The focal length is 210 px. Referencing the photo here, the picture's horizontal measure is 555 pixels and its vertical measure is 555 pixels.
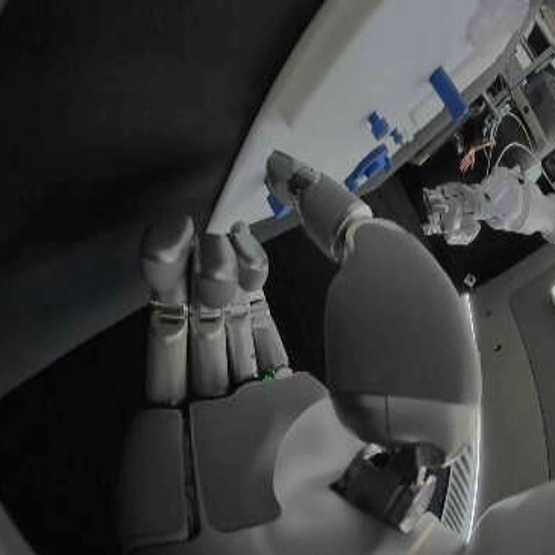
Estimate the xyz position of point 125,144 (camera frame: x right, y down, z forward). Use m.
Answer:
(-0.063, -0.041, 0.064)

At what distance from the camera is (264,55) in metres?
0.066

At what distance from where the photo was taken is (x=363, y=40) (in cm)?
5.6

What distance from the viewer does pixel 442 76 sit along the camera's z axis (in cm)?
10.0

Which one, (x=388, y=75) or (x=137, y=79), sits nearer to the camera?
(x=137, y=79)

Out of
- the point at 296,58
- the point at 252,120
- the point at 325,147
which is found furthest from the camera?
the point at 325,147

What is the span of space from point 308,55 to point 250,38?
0.025 metres

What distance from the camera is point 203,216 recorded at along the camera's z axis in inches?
5.93

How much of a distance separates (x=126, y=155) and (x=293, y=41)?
8.2 cm

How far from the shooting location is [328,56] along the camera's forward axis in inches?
2.48

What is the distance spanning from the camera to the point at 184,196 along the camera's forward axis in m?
0.117

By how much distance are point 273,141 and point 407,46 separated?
9.0 cm

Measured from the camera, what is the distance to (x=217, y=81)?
67mm

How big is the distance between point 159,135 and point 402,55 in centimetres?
13.0

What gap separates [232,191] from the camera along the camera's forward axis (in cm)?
13.3

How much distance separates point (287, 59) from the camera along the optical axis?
0.072 metres

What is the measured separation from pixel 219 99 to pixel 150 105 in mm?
30

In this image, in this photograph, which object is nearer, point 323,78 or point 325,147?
point 323,78

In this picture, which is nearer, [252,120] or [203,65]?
[203,65]

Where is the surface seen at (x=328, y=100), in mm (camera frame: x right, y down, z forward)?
(25, -71, 86)

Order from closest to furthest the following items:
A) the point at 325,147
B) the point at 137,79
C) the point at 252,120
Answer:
the point at 137,79
the point at 252,120
the point at 325,147

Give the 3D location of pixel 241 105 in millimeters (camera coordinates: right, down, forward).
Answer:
(-18, -66, 85)
